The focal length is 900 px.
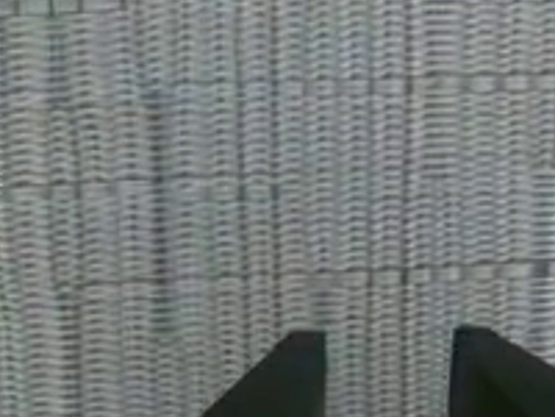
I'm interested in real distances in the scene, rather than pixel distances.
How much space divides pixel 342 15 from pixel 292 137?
0.054ft

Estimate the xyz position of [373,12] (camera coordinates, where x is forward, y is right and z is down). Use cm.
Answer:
(11.4, 1.2, -2.5)

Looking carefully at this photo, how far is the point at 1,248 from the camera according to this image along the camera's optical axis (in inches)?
4.49

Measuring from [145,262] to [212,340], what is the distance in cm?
1.3

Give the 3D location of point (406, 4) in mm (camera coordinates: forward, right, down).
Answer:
(114, 16, -26)

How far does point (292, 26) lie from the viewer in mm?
113

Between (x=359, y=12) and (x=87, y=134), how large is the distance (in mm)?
37

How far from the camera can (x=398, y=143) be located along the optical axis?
0.384 feet

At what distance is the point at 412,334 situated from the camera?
0.397ft

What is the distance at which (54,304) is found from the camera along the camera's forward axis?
11.6cm

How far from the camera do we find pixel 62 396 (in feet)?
0.387

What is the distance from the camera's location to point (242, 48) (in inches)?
4.45

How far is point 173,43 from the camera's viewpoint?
0.112 meters

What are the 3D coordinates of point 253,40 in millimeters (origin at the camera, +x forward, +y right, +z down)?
(113, -3, -21)

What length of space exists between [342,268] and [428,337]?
15 millimetres

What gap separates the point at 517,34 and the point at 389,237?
0.031 m

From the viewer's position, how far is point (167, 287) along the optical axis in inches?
4.61
